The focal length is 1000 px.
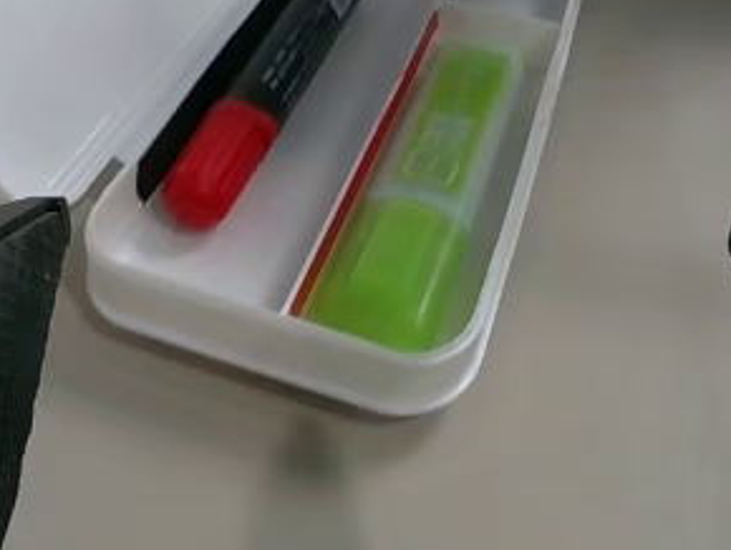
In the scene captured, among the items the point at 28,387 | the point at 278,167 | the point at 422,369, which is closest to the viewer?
the point at 28,387

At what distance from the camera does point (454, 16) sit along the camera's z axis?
0.894 feet

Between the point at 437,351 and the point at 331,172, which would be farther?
the point at 331,172

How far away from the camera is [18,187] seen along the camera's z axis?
7.73 inches

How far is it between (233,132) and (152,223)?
0.093ft

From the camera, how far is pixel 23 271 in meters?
0.09

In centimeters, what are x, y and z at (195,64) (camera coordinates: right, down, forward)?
(-4.3, -5.3, 24.6)

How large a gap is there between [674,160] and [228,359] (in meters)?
0.14

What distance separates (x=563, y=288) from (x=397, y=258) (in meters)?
0.05

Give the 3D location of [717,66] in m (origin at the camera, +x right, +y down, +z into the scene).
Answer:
(0.104, -0.062, 0.292)

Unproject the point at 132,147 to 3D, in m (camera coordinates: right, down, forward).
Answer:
(-0.053, -0.029, 0.224)

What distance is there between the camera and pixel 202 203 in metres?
0.22

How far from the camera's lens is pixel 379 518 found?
182 mm

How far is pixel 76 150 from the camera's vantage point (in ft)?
0.70

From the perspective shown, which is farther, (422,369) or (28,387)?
(422,369)

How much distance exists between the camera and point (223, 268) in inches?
8.57

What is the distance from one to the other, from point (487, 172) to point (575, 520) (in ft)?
0.28

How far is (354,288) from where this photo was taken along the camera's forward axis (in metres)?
0.20

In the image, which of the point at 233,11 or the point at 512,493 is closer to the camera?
the point at 512,493

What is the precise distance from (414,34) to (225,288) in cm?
11.2

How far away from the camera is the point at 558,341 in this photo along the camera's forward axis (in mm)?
216

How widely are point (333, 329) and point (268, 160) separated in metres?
0.07

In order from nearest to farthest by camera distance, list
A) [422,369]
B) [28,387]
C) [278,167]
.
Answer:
[28,387]
[422,369]
[278,167]
